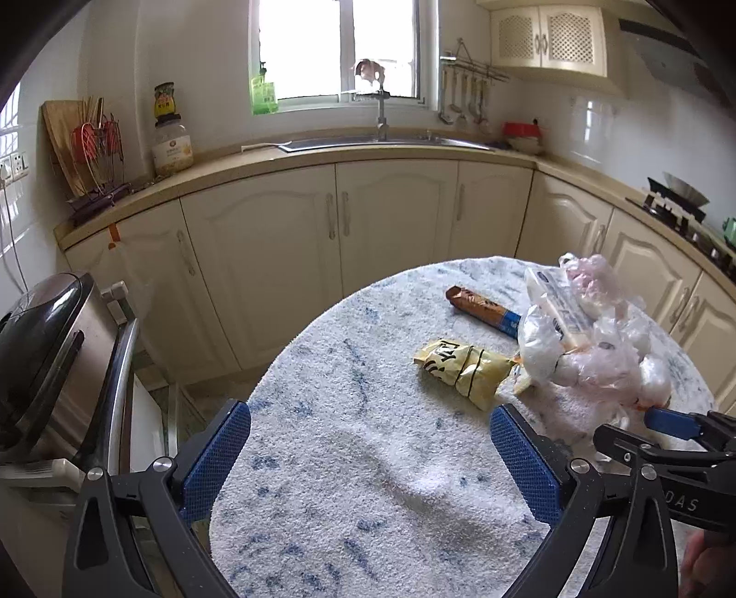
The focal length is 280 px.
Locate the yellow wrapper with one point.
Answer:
[463,367]

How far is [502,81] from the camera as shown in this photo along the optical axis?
4.064 feet

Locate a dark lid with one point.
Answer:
[46,350]

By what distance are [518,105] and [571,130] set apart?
0.44 m

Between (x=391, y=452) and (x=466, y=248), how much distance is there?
1.26 meters

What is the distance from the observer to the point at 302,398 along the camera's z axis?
0.893 ft

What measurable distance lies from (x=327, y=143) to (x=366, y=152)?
0.24 meters

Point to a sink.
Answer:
(374,141)

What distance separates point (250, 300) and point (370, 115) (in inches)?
42.26

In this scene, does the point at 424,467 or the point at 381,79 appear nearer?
the point at 424,467

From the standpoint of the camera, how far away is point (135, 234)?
0.70 metres

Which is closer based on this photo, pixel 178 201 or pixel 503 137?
pixel 178 201

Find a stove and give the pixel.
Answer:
(676, 206)

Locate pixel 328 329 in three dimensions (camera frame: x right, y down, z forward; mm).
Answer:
(-44, 21, 344)

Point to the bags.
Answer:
(593,340)

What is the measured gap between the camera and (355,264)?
115.4cm

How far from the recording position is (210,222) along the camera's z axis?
81.7 cm

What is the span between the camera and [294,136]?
1.17 metres

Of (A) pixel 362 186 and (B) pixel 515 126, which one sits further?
(B) pixel 515 126

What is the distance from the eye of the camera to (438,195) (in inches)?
42.48

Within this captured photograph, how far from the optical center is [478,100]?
1308 millimetres

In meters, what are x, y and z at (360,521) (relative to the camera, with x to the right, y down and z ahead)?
(-0.004, 0.165, 0.184)
